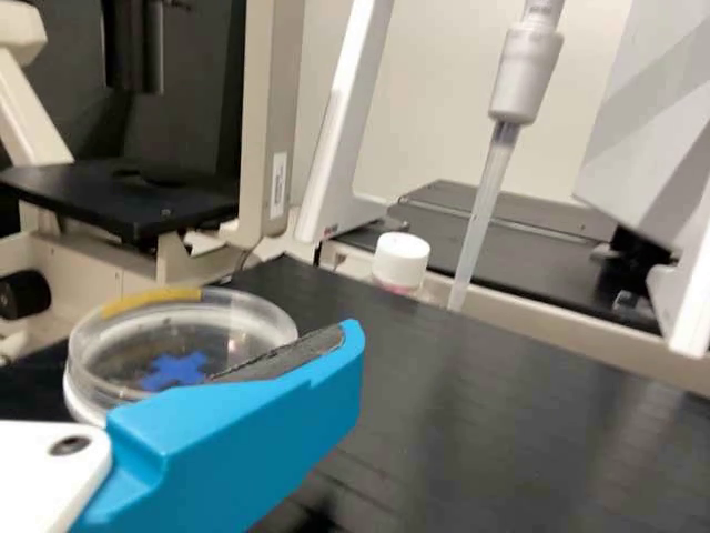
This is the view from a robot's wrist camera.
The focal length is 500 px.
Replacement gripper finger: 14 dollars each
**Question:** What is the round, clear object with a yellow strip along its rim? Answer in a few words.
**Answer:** A petri dish

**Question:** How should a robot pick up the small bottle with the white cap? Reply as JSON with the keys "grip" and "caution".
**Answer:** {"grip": "hold it gently around the sides and keep it upright", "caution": "do not squeeze hard or tip it, as it may spill"}

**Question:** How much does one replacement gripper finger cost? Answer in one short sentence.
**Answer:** One replacement gripper finger costs 14 dollars.

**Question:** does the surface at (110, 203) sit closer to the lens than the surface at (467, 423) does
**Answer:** no

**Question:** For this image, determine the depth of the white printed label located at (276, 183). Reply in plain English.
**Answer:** Judging by eye, the white printed label located at (276, 183) is 42.0 centimetres from the camera.

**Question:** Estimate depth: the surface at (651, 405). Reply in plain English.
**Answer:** The surface at (651, 405) lies at roughly 28.3 centimetres from the camera.

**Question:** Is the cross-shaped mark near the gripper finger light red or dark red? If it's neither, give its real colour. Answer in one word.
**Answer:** Blue

